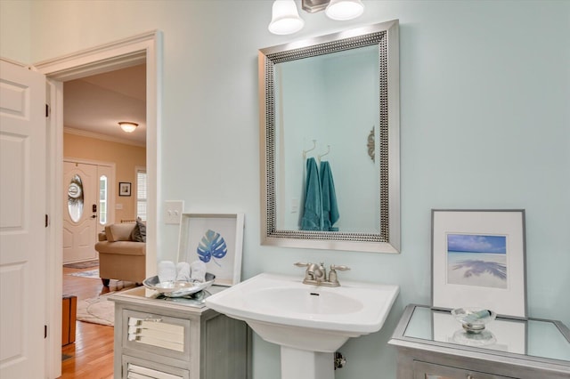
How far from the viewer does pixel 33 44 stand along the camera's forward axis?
2.59 m

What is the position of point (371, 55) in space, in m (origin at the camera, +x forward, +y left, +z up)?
(1.59, -0.38, 0.58)

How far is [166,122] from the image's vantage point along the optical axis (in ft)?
6.92

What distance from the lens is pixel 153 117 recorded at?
2.10 m

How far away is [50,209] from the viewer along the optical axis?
2.55m

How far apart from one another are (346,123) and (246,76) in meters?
0.60

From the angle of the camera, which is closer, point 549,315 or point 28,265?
point 549,315

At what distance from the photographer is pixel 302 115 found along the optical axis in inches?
69.7

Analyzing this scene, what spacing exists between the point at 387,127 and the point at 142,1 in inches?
65.6

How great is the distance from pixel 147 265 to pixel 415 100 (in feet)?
5.46

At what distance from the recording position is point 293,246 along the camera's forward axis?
1.74 meters

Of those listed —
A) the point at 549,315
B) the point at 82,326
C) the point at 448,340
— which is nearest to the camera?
the point at 448,340

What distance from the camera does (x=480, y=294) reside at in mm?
1336

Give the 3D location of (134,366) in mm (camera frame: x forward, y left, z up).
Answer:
(1628, 664, -782)

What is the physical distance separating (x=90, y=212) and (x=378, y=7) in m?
7.37

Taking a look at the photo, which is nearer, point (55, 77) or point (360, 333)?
point (360, 333)

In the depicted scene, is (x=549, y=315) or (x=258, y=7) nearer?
(x=549, y=315)

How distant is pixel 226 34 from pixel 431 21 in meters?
1.02

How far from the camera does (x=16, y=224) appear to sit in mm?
2268

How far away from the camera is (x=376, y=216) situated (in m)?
1.57

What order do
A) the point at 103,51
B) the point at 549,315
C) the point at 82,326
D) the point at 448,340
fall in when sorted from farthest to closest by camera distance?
the point at 82,326, the point at 103,51, the point at 549,315, the point at 448,340

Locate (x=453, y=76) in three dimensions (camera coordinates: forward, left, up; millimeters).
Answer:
(1453, -666, 445)

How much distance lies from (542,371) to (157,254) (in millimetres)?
1799
